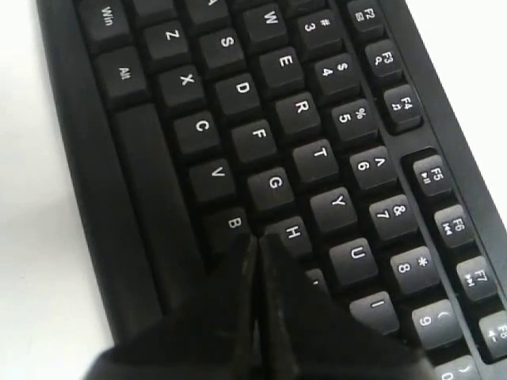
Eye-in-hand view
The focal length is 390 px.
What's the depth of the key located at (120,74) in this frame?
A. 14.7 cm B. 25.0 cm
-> A. 14.7 cm
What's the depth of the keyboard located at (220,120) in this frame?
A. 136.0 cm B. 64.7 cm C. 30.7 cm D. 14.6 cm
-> D. 14.6 cm
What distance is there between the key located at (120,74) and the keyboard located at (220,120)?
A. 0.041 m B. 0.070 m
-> A. 0.041 m
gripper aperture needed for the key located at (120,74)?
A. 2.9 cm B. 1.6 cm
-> B. 1.6 cm
